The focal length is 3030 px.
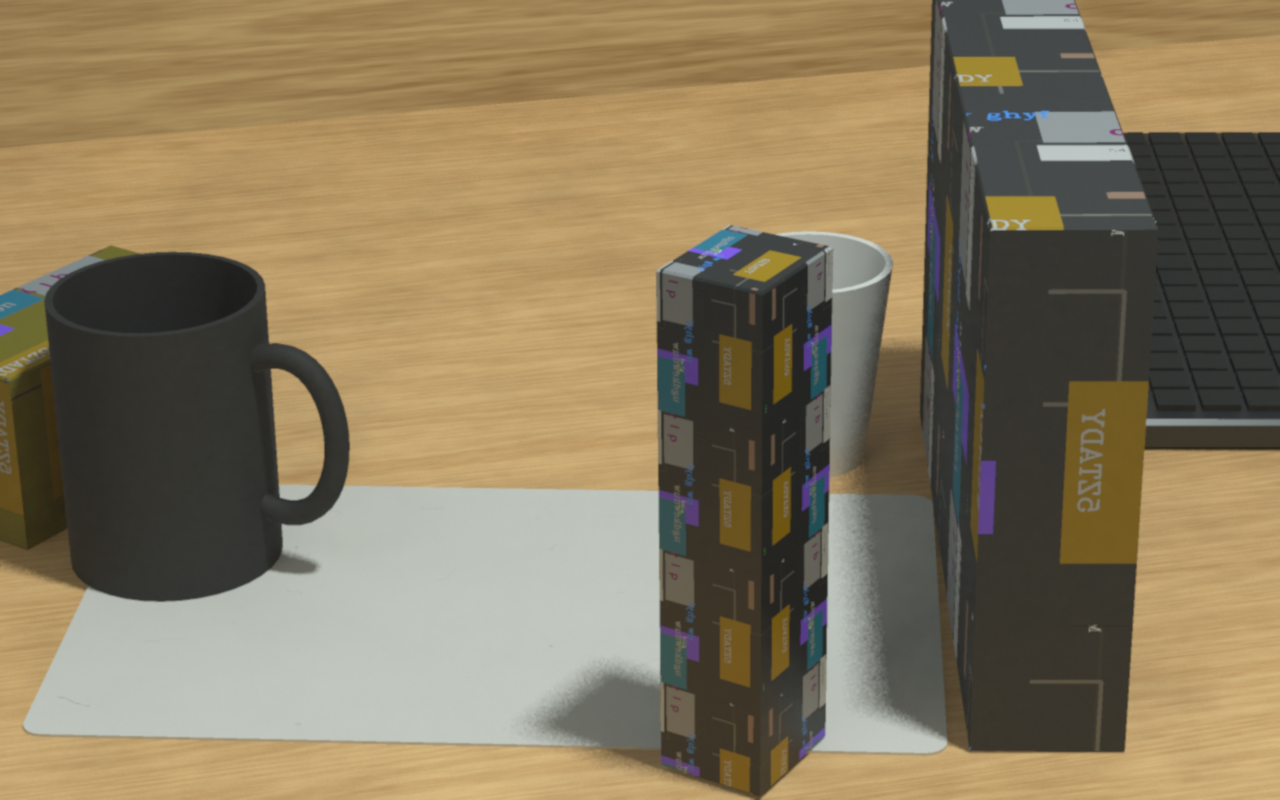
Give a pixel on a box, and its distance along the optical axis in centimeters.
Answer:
(743,504), 98.7 centimeters

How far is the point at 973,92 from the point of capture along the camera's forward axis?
1095 millimetres

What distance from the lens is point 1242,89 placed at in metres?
1.69

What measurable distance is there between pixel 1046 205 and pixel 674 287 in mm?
127

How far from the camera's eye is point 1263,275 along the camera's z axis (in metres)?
1.40

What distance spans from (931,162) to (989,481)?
0.839 ft

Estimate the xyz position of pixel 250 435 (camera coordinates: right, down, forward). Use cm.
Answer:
(-14.8, 1.4, 115.4)

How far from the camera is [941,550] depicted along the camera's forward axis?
3.889 ft

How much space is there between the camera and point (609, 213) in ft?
5.03

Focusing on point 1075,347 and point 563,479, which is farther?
point 563,479

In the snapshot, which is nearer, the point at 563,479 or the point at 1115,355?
the point at 1115,355

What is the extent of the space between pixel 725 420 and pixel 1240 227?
21.81 inches

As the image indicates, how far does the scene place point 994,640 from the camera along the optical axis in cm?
103.8

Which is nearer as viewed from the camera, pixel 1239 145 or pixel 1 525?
pixel 1 525

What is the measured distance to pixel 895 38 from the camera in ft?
5.66

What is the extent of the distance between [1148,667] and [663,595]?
202mm

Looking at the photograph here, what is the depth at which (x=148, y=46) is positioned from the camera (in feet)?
5.34

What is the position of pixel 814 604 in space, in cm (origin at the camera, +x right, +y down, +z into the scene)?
(6.0, 7.0, 103.4)
